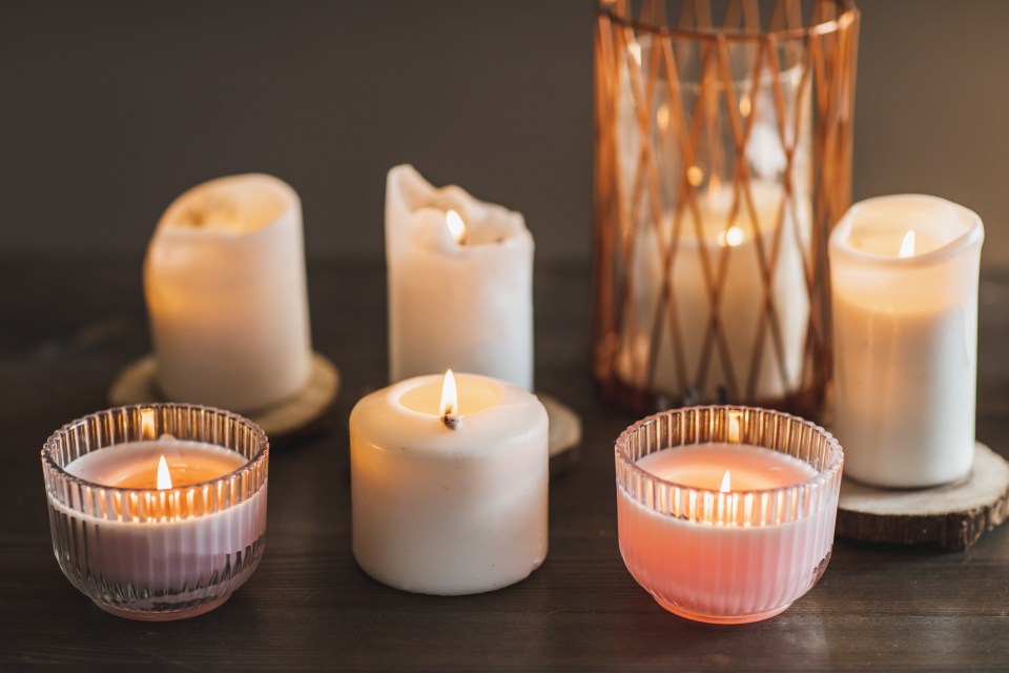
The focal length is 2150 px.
the white pillar candle at [905, 338] aperture needed	6.0 cm.
width across the glass votive holder at [726, 509]	8.4 cm.
longest side of the white pillar candle at [905, 338]	12.2 cm.
the wooden slice coaster at [266, 417] maximum length	10.5 cm.
3D dist the wooden slice coaster at [266, 417] to the white pillar candle at [905, 338]	29.8 cm.
the white pillar candle at [905, 338] camera depth	89.2 cm.
